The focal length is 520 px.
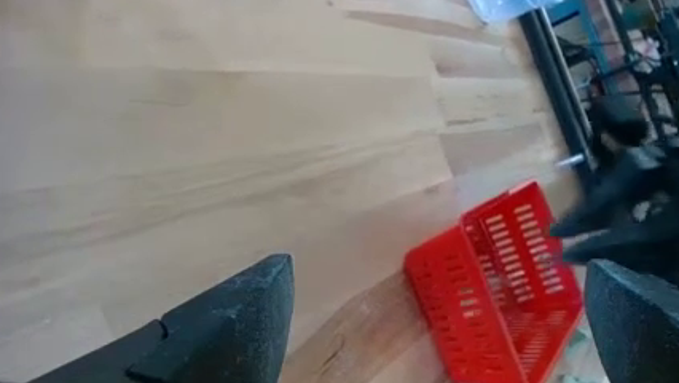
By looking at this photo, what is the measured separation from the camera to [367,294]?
29.8cm

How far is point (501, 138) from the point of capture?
1.708ft

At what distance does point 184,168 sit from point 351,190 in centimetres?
11.0

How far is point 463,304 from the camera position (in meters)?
0.305

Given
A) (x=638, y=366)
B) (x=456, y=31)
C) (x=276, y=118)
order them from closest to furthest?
(x=638, y=366), (x=276, y=118), (x=456, y=31)

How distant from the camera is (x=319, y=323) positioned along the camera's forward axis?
0.265 m

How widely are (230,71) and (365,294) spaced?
14.2cm

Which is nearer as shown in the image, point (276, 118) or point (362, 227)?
point (276, 118)

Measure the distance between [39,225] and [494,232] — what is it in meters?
0.315

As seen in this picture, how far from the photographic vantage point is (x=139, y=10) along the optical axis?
0.812 ft

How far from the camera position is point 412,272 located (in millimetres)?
329

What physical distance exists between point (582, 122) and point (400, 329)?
57.9 cm

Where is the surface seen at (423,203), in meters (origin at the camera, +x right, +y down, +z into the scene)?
(0.062, 0.009, 0.373)

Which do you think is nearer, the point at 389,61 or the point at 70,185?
the point at 70,185

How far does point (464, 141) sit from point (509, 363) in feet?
0.718

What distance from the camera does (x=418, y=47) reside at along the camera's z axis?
1.457 feet

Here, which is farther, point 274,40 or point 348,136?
point 348,136

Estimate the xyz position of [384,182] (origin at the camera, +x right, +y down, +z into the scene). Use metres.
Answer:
(0.031, -0.006, 0.345)

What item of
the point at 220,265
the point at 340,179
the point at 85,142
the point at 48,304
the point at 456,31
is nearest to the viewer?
the point at 48,304

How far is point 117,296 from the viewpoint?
200mm

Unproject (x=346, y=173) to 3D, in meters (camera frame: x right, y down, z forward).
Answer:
(0.005, -0.011, 0.319)

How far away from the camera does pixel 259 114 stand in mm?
282

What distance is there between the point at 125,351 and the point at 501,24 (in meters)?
0.657
